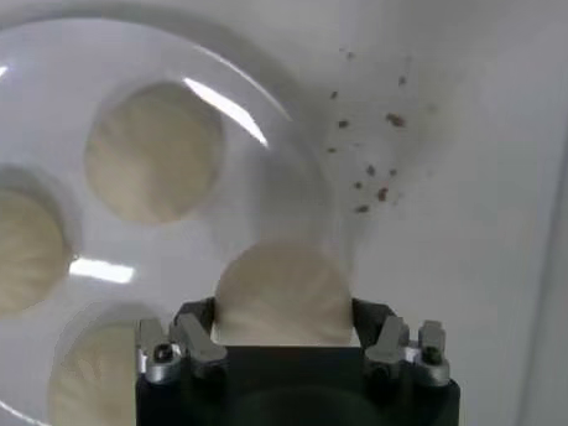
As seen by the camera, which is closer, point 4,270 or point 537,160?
point 4,270

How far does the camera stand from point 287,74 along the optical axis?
294mm

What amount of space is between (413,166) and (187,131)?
0.570 ft

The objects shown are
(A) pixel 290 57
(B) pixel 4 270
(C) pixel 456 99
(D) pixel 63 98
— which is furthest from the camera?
(C) pixel 456 99

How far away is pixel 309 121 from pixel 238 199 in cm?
7.8

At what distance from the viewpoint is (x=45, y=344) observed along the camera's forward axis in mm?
266

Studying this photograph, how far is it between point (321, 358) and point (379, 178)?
0.604ft

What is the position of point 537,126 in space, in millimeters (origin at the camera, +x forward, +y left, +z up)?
(342, -206, 70)

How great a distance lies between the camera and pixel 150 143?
25.2cm

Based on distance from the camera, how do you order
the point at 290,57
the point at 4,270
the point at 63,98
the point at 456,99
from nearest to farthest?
the point at 4,270, the point at 63,98, the point at 290,57, the point at 456,99

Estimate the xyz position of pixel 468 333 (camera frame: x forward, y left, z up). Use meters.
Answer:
(0.344, -0.152, -0.100)

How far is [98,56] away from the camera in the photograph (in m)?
0.248

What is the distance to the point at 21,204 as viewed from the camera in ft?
0.807

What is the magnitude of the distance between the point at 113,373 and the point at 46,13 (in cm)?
23.4

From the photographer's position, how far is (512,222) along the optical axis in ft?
1.129

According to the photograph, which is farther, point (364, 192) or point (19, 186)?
point (364, 192)

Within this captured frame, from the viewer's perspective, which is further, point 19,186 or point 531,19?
point 531,19

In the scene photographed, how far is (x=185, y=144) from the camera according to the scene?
0.848ft

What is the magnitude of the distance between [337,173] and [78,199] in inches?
7.13

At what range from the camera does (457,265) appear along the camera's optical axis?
33.7cm

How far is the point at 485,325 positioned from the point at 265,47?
0.927 feet

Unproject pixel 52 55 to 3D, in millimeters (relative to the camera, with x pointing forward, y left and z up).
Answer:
(241, 140, 96)

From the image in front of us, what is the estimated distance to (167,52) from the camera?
0.255 meters
